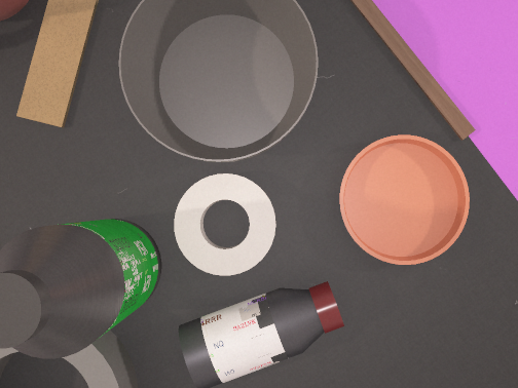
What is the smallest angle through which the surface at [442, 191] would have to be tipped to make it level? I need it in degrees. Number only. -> 0
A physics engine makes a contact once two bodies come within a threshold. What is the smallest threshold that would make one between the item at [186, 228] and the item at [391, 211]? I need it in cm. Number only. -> 4.3
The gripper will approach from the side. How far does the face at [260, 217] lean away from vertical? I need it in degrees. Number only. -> 90
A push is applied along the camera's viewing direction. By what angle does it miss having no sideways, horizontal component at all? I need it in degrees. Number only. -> 2
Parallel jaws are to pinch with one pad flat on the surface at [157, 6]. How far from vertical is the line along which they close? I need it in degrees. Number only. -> 85
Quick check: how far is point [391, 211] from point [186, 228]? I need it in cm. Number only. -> 13.6
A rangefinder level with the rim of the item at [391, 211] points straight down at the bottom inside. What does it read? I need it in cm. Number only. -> 1.3
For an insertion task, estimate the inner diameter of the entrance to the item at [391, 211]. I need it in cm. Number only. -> 7.9
